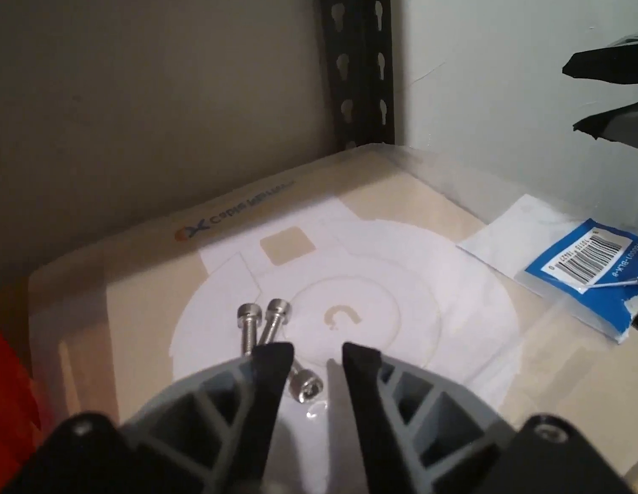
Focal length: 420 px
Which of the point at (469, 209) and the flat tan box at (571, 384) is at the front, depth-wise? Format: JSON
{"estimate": "flat tan box at (571, 384)"}
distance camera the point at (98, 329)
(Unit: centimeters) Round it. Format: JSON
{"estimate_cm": 17}
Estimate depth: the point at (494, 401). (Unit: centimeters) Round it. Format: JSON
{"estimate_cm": 13}
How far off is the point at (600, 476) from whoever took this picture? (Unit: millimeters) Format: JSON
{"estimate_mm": 62}
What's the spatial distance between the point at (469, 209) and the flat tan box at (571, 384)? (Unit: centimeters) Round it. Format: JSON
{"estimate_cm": 10}
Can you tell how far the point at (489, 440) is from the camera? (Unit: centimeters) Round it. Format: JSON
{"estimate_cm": 8}
